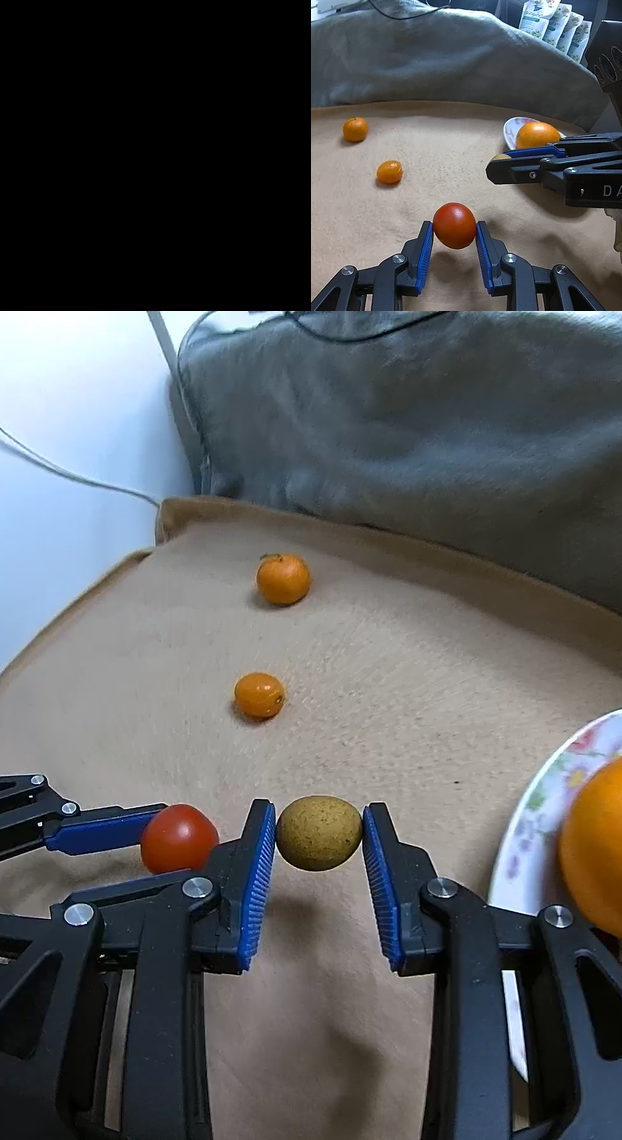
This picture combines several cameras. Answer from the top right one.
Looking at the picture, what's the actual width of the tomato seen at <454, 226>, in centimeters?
2.9

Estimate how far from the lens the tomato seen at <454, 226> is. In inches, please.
4.2

